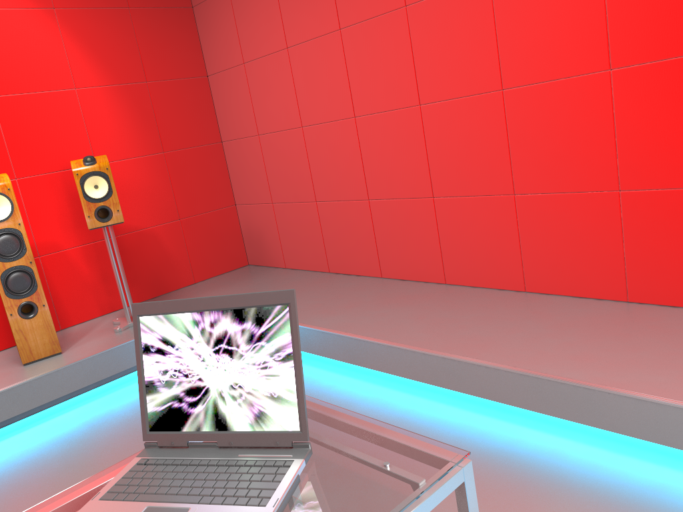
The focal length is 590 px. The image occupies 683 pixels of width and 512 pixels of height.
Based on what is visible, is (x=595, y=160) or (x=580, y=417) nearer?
(x=580, y=417)

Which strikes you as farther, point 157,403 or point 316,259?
point 316,259

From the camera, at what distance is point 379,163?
347 centimetres

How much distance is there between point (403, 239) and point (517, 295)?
2.63 feet

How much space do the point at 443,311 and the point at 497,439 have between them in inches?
33.0

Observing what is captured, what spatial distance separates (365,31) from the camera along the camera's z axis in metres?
3.27

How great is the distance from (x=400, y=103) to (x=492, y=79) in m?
0.59

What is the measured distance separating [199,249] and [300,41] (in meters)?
1.75

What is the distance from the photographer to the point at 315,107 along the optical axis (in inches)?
147

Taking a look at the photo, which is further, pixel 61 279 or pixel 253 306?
pixel 61 279

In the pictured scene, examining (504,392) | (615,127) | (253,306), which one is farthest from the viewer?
(615,127)

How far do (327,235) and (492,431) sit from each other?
2030mm

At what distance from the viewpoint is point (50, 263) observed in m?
3.80

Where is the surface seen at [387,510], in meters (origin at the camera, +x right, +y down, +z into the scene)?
(0.07, 0.36, 0.85)

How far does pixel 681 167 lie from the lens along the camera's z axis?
7.58ft

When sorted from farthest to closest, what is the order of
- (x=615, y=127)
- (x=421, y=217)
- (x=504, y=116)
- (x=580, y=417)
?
(x=421, y=217) > (x=504, y=116) > (x=615, y=127) > (x=580, y=417)

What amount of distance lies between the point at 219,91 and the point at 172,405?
3.72 metres

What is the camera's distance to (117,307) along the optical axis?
13.5 ft

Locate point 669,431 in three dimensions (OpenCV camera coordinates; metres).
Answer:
(1.00, 0.53, 1.81)

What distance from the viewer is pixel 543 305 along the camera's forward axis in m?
2.77

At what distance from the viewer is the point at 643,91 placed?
2.33 m

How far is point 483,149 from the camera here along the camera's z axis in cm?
293

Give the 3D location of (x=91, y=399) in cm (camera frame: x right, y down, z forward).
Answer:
(-139, 80, 328)
